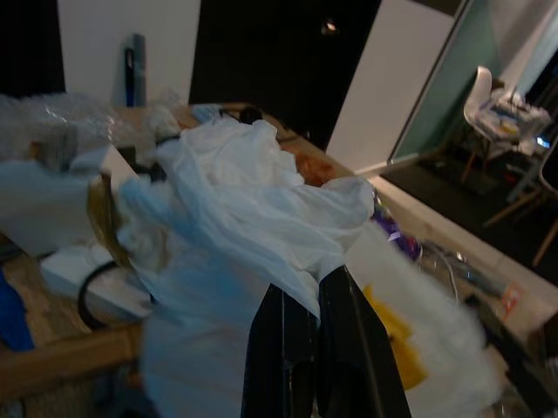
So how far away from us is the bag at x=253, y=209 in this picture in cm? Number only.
10
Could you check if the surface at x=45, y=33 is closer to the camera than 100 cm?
Yes.
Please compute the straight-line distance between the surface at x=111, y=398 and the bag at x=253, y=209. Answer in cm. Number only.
21
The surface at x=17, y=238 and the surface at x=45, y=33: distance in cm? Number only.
68
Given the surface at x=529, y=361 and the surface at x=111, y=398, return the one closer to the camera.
surface at x=111, y=398
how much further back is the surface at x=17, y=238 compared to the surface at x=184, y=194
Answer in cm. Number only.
18
